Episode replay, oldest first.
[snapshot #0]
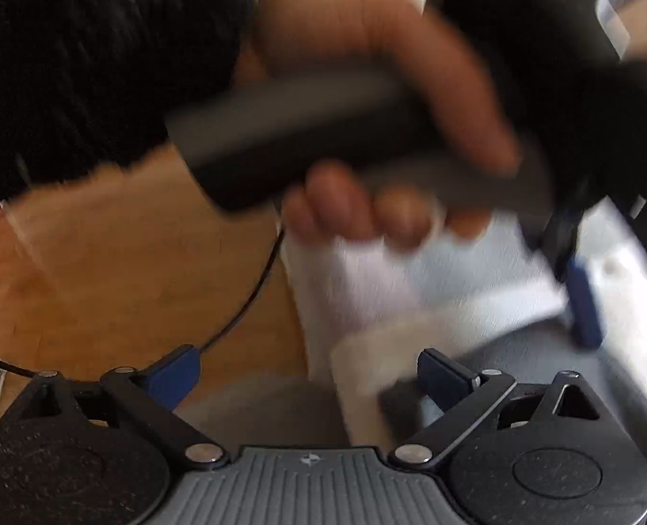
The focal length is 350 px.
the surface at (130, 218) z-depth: 1224 millimeters
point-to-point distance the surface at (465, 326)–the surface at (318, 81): 150 millimeters
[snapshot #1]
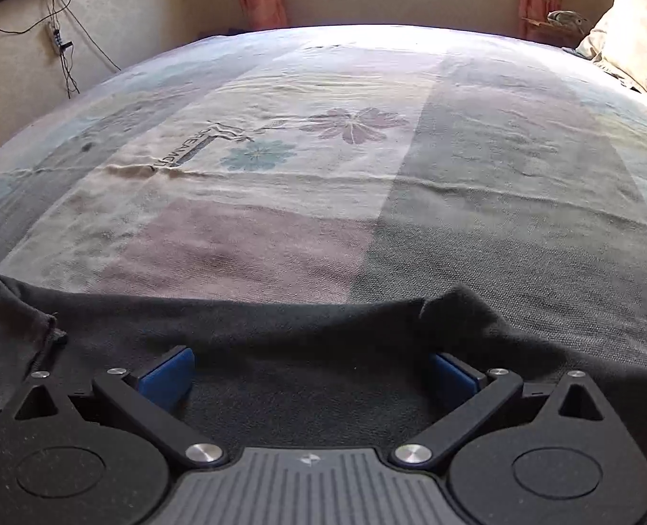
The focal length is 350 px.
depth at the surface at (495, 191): 243 millimeters
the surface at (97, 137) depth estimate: 460 millimeters
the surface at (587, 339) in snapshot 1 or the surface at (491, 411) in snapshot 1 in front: the surface at (491, 411) in snapshot 1
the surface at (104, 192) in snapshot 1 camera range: 309 millimeters
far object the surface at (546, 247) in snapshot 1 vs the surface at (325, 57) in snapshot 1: the surface at (325, 57) in snapshot 1
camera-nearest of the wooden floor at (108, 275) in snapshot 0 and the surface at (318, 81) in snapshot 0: the surface at (318, 81) in snapshot 0
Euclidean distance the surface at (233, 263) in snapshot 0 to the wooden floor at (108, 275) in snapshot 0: 449 millimeters
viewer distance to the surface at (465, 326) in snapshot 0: 182 millimeters
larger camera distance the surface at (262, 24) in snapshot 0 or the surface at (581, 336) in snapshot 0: the surface at (581, 336) in snapshot 0
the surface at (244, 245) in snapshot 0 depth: 1067 millimeters
